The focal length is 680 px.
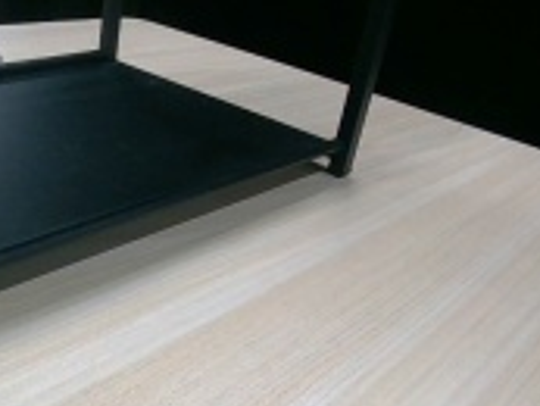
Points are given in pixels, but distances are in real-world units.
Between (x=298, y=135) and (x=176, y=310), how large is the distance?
17.4 centimetres

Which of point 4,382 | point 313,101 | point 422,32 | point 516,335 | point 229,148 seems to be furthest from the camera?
point 422,32

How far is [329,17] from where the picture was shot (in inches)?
39.64

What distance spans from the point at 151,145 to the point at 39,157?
2.34 inches

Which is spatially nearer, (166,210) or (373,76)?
(166,210)

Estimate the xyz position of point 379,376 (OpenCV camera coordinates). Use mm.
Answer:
(34, 55, 221)

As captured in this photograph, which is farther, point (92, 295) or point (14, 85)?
point (14, 85)

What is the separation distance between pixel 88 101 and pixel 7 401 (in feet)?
0.773

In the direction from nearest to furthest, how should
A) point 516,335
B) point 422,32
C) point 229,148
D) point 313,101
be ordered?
point 516,335
point 229,148
point 313,101
point 422,32

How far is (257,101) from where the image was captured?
1.570ft

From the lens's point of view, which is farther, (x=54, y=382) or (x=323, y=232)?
(x=323, y=232)

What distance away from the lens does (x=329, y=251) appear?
0.294 m

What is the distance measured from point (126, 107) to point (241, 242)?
0.136 metres

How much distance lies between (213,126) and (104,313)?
177 millimetres

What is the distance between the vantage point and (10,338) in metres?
0.198

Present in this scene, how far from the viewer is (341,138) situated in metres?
0.369

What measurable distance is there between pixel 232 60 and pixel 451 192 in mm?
255

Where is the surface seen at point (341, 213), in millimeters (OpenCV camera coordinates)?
(33, 5, 333)

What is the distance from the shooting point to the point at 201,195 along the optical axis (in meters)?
0.287

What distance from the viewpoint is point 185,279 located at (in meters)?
0.249

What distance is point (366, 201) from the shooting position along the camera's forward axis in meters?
0.352

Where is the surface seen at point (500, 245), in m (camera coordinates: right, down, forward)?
(0.107, 0.020, 0.337)

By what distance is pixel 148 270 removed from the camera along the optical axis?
9.82 inches
